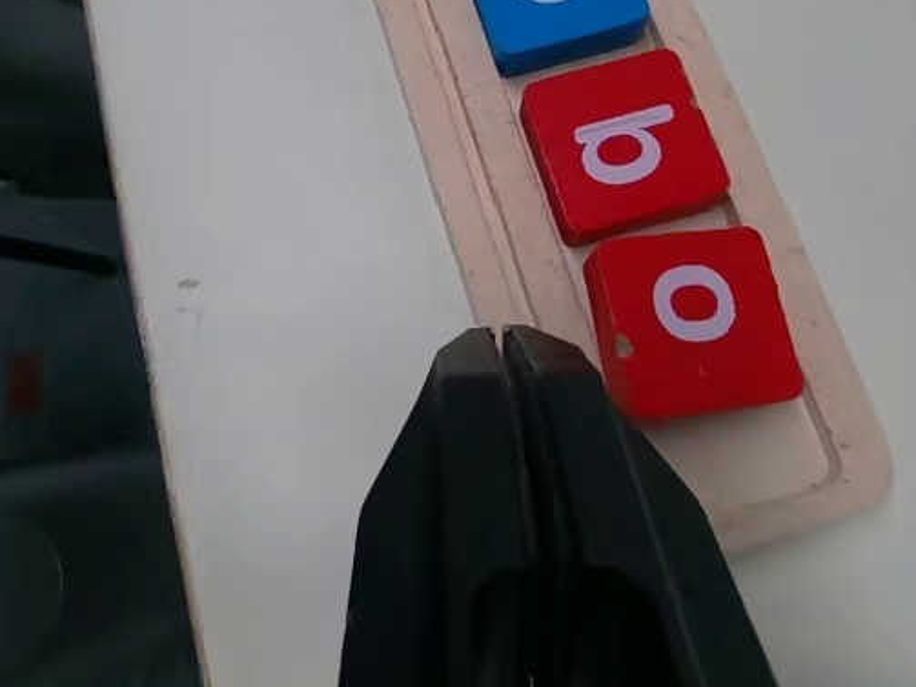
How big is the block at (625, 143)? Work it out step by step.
Actual size ≈ 3.3 cm
Edges: (540, 172), (704, 117)
Size in the image = √((704 − 540)² + (172 − 117)²) = 173 px
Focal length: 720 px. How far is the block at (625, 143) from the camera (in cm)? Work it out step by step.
Distance from the camera = focal length × actual size ÷ size in the image = 720 × 3.3 ÷ 173 = 13.7 cm
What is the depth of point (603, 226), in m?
0.130
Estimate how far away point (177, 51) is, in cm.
15.1
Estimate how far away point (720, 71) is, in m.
0.142
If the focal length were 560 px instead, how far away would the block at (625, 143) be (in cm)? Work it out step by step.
Distance from the camera = focal length × actual size ÷ size in the image = 560 × 3.3 ÷ 173 = 10.7 cm
